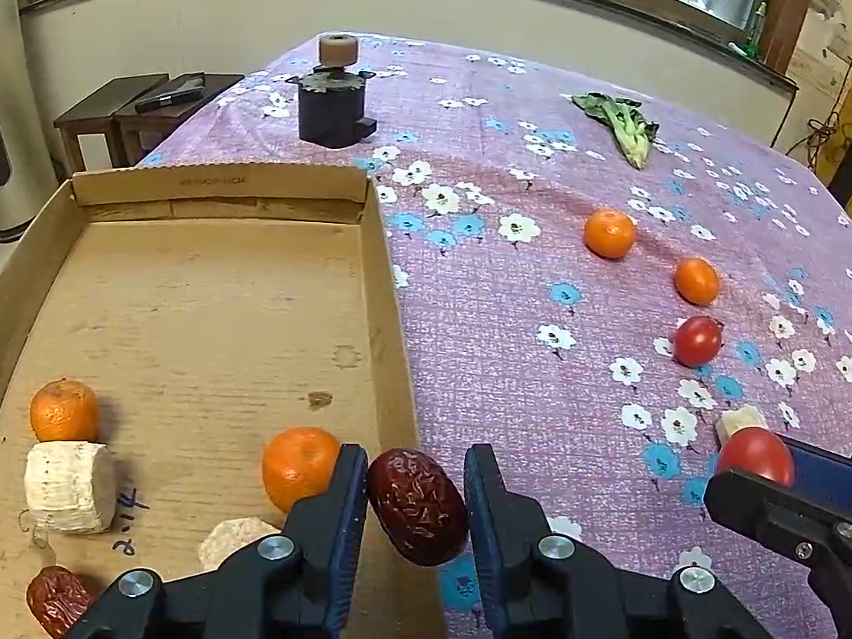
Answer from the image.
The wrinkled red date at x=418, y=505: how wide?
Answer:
roughly 20mm
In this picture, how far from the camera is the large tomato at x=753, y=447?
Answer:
roughly 116mm
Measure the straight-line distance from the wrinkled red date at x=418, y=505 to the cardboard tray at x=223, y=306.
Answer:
roughly 168mm
